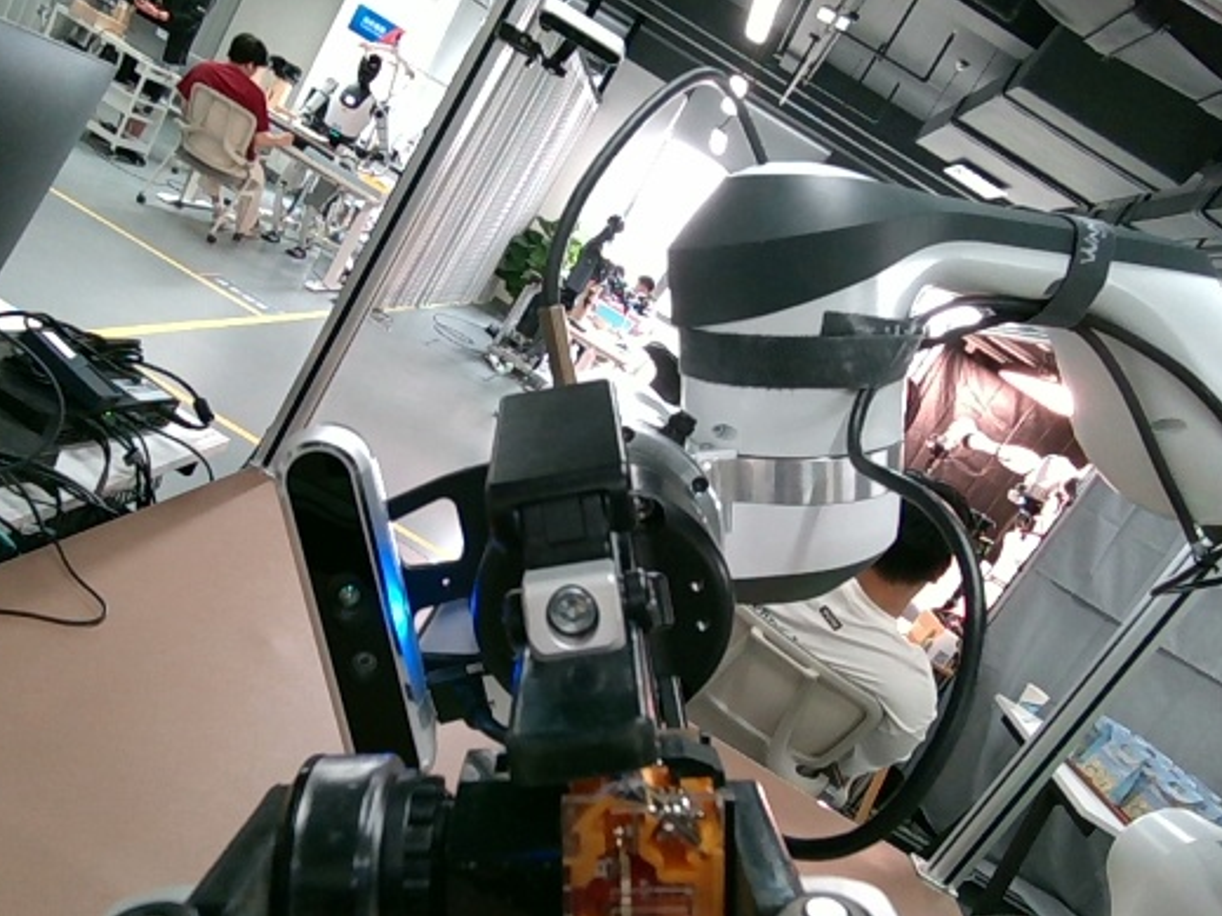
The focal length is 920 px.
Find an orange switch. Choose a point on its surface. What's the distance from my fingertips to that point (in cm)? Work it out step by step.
Where the fingertips would meet: at (517, 821), depth ~ 16.4 cm
Orange switch: at (643, 893), depth ~ 13.1 cm
Ahead = object depth - fingertip depth = 13.1 - 16.4 = -3.3 cm
Right of the fingertips ~ 2.0 cm
Down from the fingertips ~ -0.2 cm
Total distance = sqrt(ahead**2 + right**2 + down**2) = sqrt((-3.3)**2 + 2.0**2 + (-0.2)**2) = 3.9 cm
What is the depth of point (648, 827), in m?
0.133
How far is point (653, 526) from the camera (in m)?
0.262
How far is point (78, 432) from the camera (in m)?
1.081
